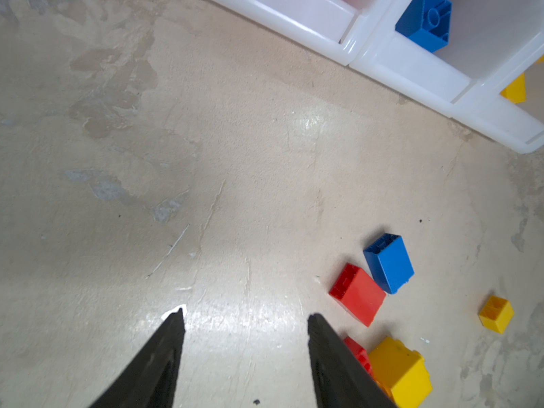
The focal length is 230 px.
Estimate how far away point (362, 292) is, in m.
0.188
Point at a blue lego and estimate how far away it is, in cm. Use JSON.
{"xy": [386, 254], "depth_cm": 19.7}
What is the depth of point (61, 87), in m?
0.136
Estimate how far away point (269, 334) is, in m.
0.178
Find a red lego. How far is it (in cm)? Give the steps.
Location: (357, 291)
Edges: (346, 308), (372, 279)
Apparent size = sqrt((372 - 346)^2 + (308 - 279)^2) = 39 px
Actual size ≈ 3.2 cm
Distance from the camera = focal length * actual size / apparent size = 230 * 3.2 / 39 = 18.9 cm
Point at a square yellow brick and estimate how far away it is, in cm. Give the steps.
Location: (497, 312)
Edges: (488, 328), (505, 299)
Apparent size = sqrt((505 - 488)^2 + (328 - 299)^2) = 34 px
Actual size ≈ 3.5 cm
Distance from the camera = focal length * actual size / apparent size = 230 * 3.5 / 34 = 23.7 cm
